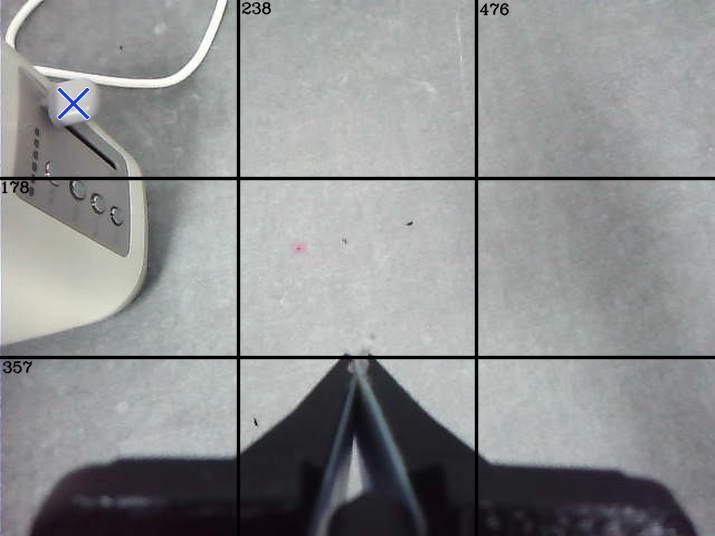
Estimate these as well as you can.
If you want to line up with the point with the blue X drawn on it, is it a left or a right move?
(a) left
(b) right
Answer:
a
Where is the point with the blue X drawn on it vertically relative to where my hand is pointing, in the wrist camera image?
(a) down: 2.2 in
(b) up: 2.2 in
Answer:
b
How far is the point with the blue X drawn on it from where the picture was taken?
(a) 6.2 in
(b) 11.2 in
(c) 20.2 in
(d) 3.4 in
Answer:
b
